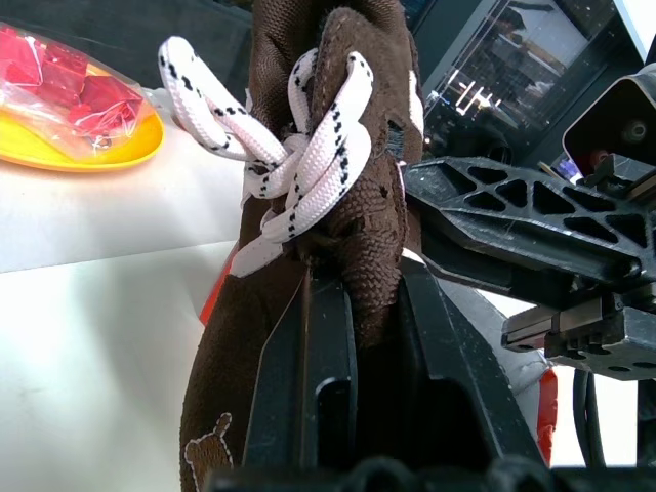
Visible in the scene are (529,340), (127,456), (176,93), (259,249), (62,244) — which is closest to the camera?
(176,93)

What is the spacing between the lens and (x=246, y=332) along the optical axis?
9.9cm

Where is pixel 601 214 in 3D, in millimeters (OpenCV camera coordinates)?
(72, -9, 105)

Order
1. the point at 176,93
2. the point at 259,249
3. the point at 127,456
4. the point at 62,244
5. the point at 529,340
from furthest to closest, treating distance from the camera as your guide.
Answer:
1. the point at 62,244
2. the point at 127,456
3. the point at 529,340
4. the point at 259,249
5. the point at 176,93

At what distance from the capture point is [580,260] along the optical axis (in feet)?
0.335

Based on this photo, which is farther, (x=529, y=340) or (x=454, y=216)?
(x=529, y=340)

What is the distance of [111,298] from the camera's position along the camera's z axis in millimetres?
239

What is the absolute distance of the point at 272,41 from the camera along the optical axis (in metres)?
0.095

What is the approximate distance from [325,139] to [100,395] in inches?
7.49

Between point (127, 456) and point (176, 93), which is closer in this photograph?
point (176, 93)

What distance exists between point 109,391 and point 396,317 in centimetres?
18.7

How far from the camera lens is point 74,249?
25.5cm

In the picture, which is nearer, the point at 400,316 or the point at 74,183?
the point at 400,316

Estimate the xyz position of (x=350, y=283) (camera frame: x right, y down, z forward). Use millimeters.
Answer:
(4, 6, 73)

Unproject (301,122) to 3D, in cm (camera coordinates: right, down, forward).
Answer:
(-0.6, -2.7, 8.5)

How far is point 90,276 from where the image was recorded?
24.3 centimetres

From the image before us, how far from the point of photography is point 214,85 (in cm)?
7.2

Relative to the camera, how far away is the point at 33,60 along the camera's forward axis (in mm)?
290

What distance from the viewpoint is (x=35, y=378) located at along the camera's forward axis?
0.609 feet

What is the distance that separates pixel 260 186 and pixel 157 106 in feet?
1.225

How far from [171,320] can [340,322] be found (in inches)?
8.40

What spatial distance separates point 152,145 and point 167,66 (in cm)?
33.0
